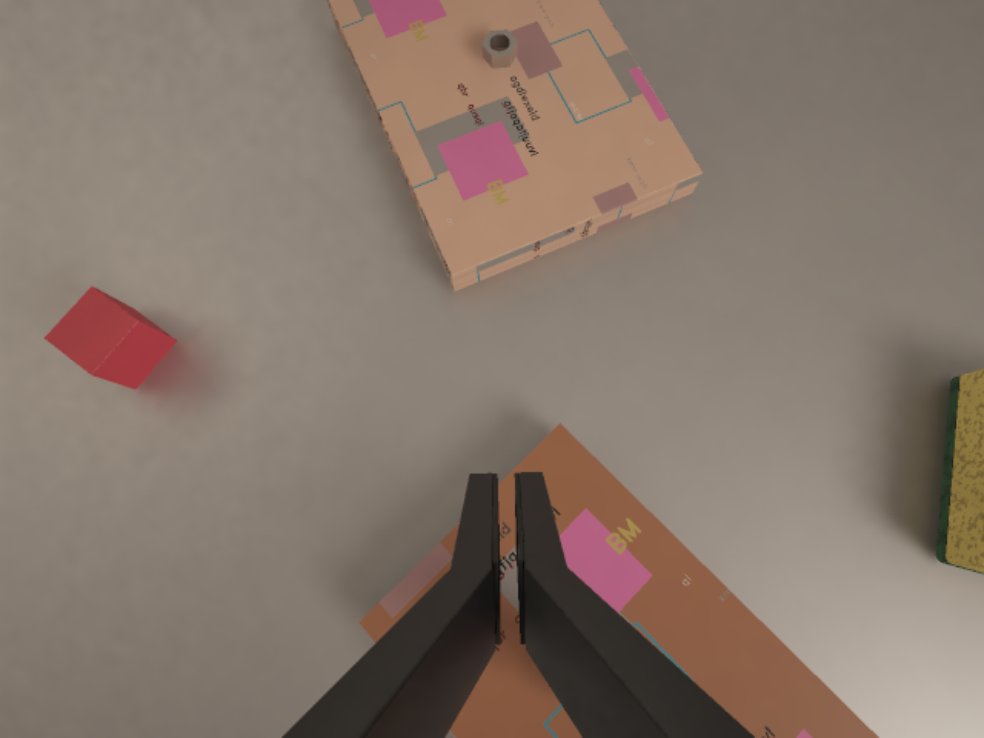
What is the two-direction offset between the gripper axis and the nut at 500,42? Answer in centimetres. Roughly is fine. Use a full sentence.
Getting the TCP in line with the nut at 500,42 takes 0 cm to the left and 13 cm up.
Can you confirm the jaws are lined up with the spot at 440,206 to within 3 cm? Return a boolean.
False
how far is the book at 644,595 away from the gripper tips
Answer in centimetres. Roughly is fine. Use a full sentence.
From the end effector fingertips to the book at 644,595 it is 19 cm.
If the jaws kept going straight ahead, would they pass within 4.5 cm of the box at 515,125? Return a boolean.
False
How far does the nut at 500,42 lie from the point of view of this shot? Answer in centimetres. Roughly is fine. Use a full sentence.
Seen from the camera, the nut at 500,42 lies at a depth of 35 cm.
